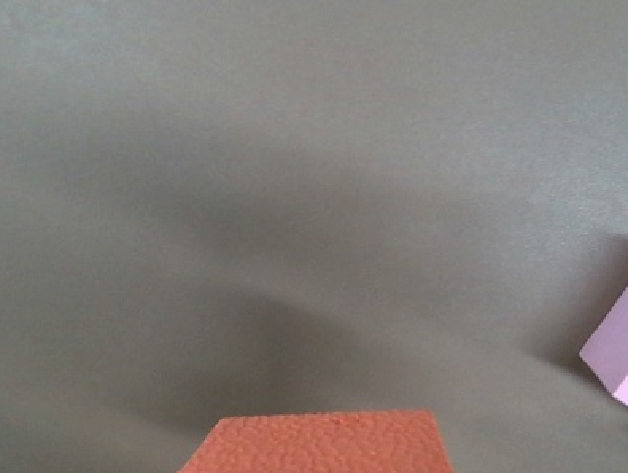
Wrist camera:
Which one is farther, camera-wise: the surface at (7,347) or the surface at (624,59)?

The surface at (7,347)

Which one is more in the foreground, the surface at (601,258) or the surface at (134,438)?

The surface at (601,258)

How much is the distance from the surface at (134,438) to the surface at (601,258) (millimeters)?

243 millimetres

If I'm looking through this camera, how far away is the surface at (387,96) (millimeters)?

278 millimetres

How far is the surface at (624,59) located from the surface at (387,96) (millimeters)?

101 millimetres

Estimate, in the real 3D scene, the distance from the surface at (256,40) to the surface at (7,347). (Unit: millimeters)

199 millimetres

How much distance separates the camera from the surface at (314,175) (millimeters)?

286 millimetres

